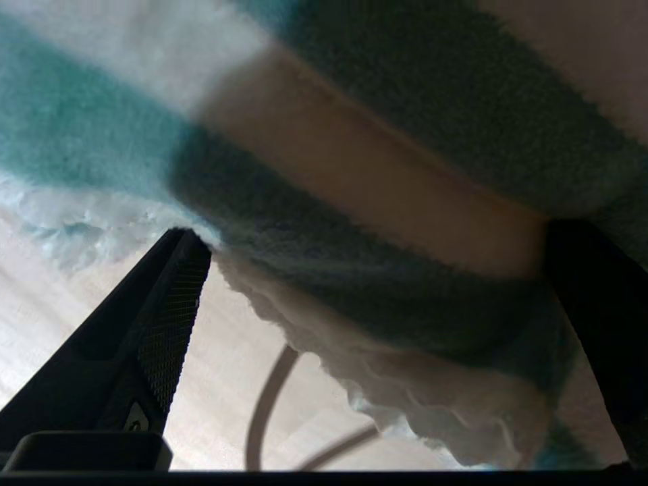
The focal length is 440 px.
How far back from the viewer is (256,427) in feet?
0.565

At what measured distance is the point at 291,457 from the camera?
0.180 m

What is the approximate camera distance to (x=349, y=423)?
0.166 m

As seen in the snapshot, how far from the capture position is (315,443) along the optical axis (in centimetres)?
17.4

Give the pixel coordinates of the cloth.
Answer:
[381,202]

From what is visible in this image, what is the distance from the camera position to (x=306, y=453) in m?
0.178
